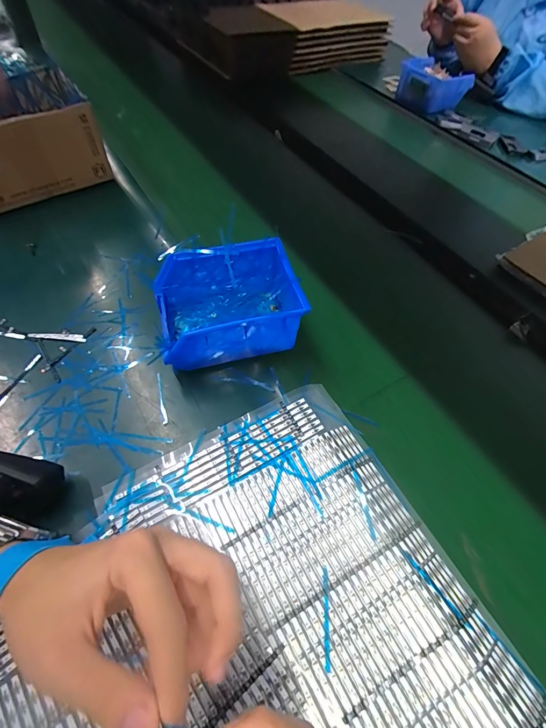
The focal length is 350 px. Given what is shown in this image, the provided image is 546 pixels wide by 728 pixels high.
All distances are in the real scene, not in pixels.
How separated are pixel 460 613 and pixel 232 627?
178mm

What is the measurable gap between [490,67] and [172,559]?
1201mm

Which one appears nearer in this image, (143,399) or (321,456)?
(321,456)

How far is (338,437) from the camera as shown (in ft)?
1.06

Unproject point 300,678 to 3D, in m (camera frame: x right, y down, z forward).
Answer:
(0.018, 0.208, 0.231)

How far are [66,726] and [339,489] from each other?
0.23 meters

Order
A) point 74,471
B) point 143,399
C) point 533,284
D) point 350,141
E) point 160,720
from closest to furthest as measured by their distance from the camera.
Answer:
point 160,720 < point 74,471 < point 143,399 < point 533,284 < point 350,141

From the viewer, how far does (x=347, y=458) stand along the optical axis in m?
0.31

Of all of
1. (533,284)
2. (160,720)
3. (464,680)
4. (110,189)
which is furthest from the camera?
(110,189)

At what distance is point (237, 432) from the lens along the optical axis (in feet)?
1.07

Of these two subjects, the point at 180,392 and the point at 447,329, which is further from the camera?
the point at 447,329

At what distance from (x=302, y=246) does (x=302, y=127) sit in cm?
35.7

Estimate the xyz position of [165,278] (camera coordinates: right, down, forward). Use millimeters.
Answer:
(-113, -90, 368)

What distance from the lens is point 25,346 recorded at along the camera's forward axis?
0.38m

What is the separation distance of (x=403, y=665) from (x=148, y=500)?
0.22m

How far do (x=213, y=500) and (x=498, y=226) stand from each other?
3.089 feet

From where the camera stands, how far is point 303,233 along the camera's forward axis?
81.0 centimetres

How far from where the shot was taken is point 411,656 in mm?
239

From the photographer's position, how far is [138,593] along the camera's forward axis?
17.2 centimetres

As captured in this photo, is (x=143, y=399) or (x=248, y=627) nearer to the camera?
(x=248, y=627)

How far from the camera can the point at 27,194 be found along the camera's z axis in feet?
1.61

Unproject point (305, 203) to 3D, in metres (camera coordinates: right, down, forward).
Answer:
(0.070, -0.346, 0.754)

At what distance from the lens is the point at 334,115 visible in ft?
2.90
